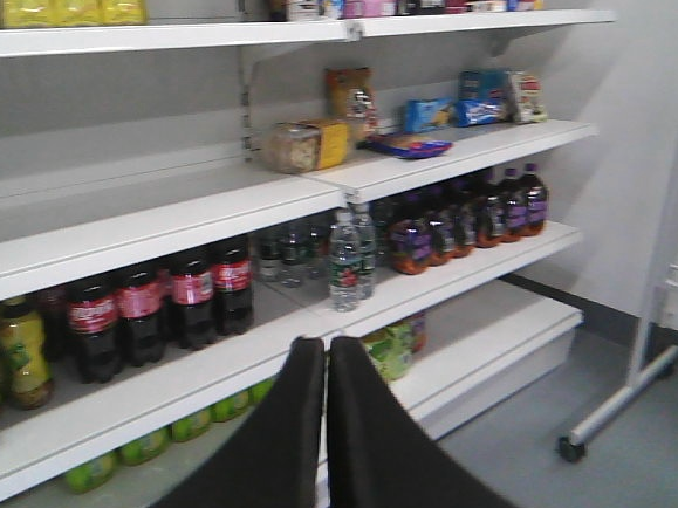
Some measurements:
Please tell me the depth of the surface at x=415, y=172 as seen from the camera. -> Approx. 120.6 centimeters
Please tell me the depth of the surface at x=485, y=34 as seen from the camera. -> Approx. 179.6 centimeters
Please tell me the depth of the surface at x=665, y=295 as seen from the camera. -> Approx. 179.8 centimeters
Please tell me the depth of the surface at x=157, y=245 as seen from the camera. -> Approx. 87.9 centimeters
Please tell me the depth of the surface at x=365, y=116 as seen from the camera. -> Approx. 144.6 centimeters
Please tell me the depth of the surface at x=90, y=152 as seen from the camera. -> Approx. 109.6 centimeters
